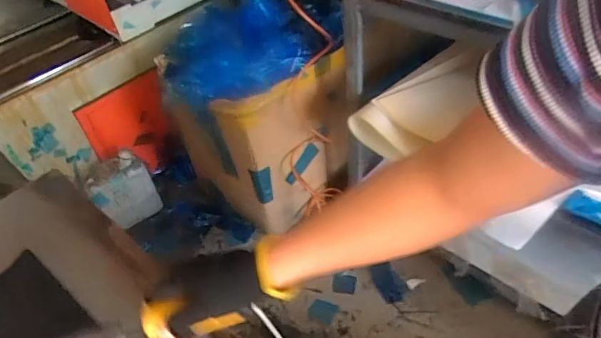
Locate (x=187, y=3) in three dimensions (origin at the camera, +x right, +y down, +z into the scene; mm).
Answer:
(-338, -493, 1338)

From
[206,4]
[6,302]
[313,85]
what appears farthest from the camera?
[206,4]

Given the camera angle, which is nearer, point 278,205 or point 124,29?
point 124,29

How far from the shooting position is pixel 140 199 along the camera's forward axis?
1495 mm

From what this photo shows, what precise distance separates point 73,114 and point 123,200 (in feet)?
1.003

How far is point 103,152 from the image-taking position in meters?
1.496

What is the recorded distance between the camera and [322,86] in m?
1.215

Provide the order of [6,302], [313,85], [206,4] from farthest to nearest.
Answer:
1. [206,4]
2. [313,85]
3. [6,302]

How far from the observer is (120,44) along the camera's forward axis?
1.313 m

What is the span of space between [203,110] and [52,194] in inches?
21.23

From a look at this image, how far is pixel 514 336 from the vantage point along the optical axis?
1.216 metres

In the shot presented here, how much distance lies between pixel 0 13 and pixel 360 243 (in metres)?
1.892

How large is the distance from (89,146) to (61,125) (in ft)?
0.409

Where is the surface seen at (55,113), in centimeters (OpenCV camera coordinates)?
(-70.6, -16.1, 129.0)

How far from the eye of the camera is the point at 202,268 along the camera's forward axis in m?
0.451

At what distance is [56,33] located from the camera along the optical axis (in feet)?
4.994

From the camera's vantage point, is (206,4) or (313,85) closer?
(313,85)

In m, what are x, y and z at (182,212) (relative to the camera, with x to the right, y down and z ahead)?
(-0.427, 0.156, 1.620)

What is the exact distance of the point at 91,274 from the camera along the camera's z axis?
1.825ft

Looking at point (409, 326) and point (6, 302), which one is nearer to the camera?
point (6, 302)

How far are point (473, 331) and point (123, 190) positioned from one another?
1.125 meters

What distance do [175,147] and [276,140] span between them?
57.6 cm

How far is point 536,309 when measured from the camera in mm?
1147
